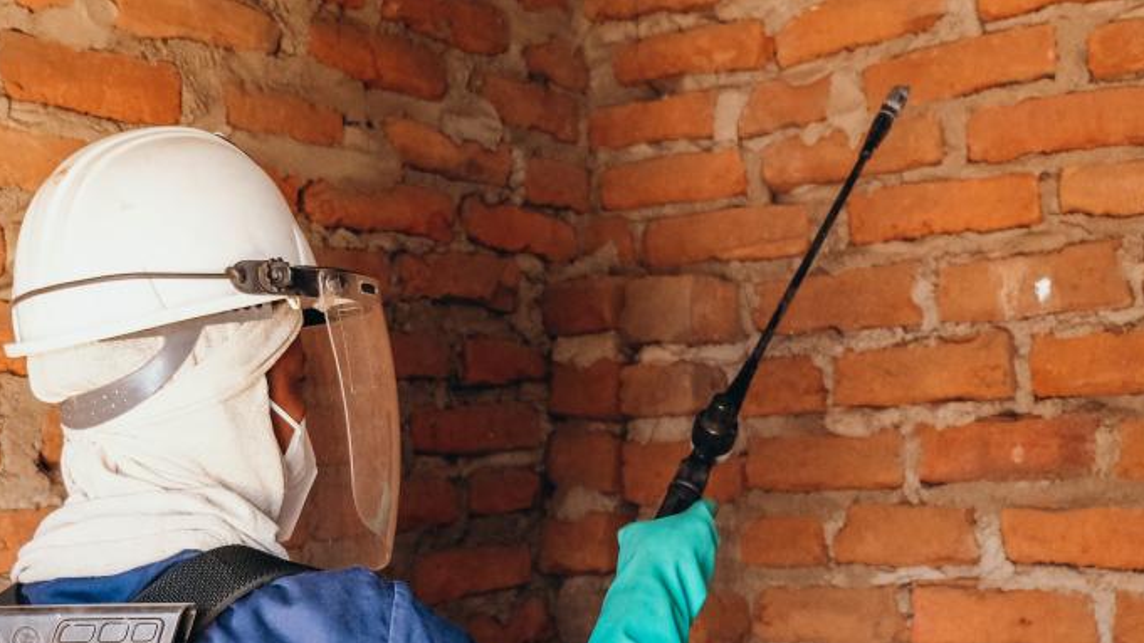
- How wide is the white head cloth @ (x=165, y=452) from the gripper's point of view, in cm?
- Something like 31.2 cm.
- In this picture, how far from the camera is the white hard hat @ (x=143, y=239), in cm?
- The depth is 184.1 cm.
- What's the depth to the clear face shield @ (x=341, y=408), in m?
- It's 1.985 m away.
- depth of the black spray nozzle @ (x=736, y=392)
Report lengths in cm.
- 217.0 cm, roughly.
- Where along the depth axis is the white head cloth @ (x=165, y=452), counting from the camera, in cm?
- The depth is 185.1 cm.
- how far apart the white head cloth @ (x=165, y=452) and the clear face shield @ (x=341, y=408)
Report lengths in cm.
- Close to 19.6 cm.
